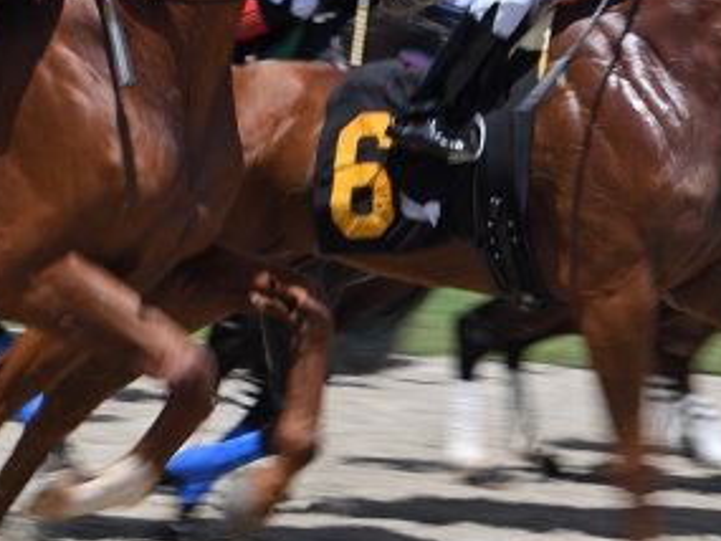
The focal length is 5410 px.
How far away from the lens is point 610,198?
13202 mm

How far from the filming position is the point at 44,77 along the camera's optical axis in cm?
1182

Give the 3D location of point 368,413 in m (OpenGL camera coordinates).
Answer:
(0.03, -0.55, -20.71)

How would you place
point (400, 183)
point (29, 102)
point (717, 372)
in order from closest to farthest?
point (29, 102) < point (400, 183) < point (717, 372)

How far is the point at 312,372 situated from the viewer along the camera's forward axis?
1330 cm

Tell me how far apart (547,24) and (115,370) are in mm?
1968

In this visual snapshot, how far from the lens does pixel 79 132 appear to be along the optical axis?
11681 mm

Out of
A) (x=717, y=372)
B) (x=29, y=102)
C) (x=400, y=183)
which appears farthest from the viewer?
(x=717, y=372)

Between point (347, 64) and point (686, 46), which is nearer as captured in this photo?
point (686, 46)

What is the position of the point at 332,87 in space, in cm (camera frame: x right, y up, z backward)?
(-8, 50, -1479)

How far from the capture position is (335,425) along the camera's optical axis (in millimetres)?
19978

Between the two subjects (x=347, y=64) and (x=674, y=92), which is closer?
(x=674, y=92)

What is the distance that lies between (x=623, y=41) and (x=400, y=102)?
95 cm

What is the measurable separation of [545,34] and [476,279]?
0.84m

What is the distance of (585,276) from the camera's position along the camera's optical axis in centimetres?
1321

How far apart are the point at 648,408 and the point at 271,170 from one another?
4642 millimetres

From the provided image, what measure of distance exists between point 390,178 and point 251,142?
613 mm

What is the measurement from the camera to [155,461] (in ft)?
40.5

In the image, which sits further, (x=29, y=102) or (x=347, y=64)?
(x=347, y=64)

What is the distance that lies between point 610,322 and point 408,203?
4.46 feet

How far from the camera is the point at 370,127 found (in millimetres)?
14427

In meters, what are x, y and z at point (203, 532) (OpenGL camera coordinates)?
(-0.45, -0.75, -15.60)

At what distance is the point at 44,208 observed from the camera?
11.7 metres
